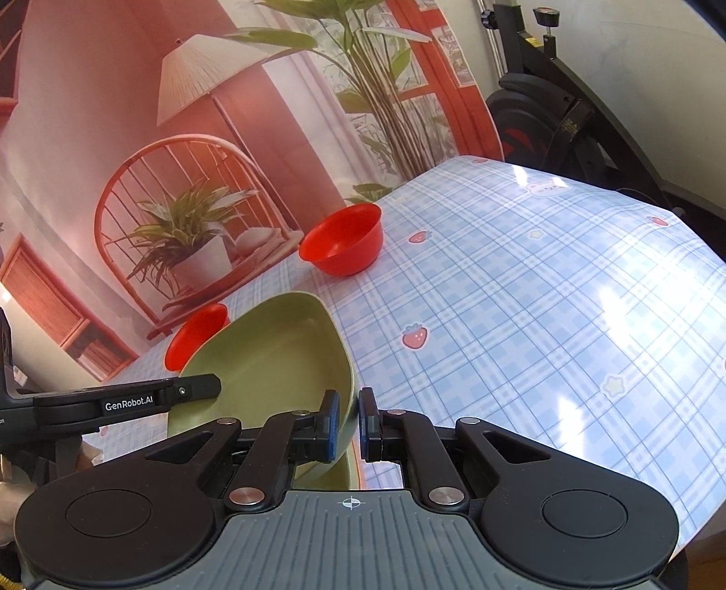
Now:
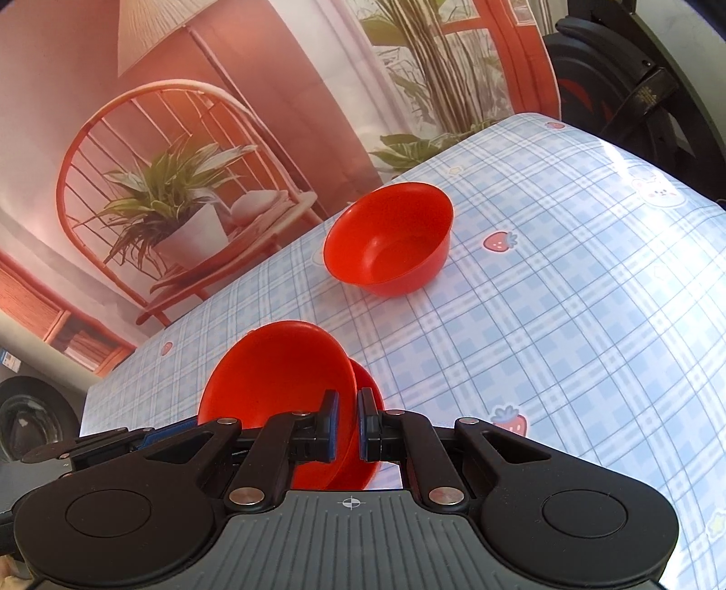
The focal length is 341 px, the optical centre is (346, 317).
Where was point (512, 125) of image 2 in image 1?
[446, 166]
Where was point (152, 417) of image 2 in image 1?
hidden
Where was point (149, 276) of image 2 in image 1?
[164, 294]
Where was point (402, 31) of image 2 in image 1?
[367, 101]
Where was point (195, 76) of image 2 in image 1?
[215, 133]
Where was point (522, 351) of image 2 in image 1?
[426, 293]
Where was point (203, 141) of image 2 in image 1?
[217, 184]
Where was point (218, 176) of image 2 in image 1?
[227, 213]
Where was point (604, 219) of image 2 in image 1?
[497, 211]
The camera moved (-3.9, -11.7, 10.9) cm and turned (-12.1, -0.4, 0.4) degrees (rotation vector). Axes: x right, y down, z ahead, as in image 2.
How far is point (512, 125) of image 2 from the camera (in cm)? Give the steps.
In image 1: (446, 166)
Lens distortion: too large to triangulate
Depth ≈ 34.4 cm
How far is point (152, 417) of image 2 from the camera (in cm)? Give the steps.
In image 1: hidden, so can't triangulate
Depth ≈ 37.7 cm
